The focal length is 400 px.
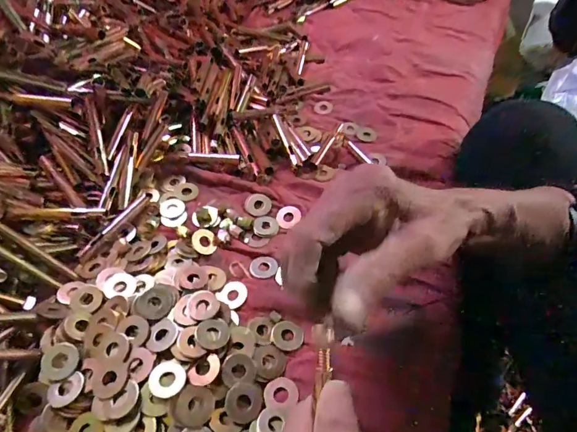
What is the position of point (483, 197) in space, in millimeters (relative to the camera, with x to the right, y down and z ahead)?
(135, -13, 275)

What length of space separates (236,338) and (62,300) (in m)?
0.147

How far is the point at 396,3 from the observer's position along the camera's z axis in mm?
740

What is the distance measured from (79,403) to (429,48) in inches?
25.63

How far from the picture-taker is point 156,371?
27.5 cm

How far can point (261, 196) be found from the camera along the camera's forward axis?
1.337 ft

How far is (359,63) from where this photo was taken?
23.80 inches

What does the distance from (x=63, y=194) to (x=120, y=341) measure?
179 millimetres

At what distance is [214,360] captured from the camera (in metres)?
0.284

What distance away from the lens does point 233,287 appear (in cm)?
34.2

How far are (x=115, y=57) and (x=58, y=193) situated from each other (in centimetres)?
16.9

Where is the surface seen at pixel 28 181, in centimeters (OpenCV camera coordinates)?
(-24.7, -3.3, 37.5)

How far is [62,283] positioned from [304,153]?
0.896ft

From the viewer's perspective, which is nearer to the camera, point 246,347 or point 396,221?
point 396,221

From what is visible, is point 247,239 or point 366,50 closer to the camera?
point 247,239

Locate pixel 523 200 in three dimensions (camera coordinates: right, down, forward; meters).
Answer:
(0.171, -0.011, 0.287)

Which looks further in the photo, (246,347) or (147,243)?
(147,243)

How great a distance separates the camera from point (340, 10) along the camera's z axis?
2.348 ft

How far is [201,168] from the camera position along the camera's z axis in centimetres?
43.1

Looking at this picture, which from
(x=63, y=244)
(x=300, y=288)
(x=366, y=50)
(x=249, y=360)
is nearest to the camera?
(x=300, y=288)

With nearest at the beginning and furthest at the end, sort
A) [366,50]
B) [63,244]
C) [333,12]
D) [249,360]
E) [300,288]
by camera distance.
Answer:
[300,288] < [249,360] < [63,244] < [366,50] < [333,12]

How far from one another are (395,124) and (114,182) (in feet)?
1.110

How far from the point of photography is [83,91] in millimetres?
405
